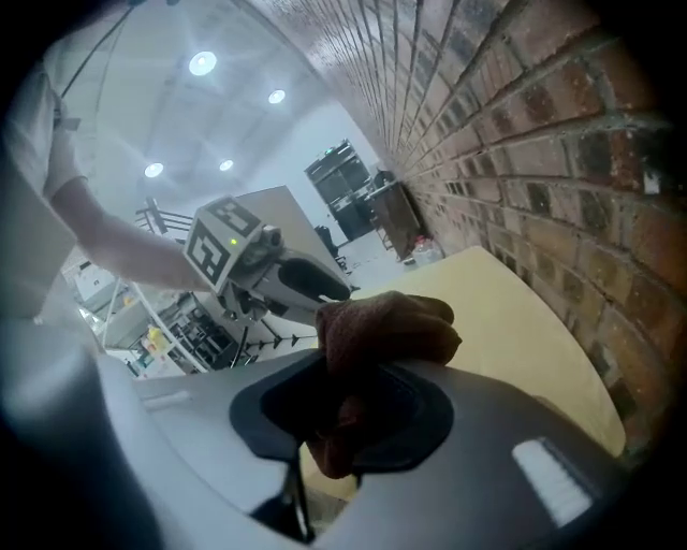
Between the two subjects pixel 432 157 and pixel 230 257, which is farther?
pixel 432 157

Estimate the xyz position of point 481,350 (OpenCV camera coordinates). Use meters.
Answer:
(0.235, 0.142, 0.212)

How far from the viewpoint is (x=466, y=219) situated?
490 mm

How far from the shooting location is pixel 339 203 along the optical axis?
17.014ft

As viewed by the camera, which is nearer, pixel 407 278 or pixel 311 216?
pixel 407 278

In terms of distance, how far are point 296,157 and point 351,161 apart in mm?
1798

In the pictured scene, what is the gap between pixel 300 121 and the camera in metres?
3.975

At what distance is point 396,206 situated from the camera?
5.672 feet

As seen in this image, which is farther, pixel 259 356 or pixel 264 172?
pixel 264 172

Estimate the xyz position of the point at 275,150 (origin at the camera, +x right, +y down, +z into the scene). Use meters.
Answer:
(-2.319, -3.912, 4.448)

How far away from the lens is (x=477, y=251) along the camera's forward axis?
0.433 meters

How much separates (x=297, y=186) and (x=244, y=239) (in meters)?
5.779

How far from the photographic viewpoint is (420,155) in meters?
0.607

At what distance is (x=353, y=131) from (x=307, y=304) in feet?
18.660

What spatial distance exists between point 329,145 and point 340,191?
1.528 meters

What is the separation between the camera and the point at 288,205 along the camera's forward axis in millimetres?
1948

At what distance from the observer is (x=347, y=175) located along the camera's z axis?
477.3cm

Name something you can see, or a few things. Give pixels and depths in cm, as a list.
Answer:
- bunched brown cloth (388,328): 8.4 cm
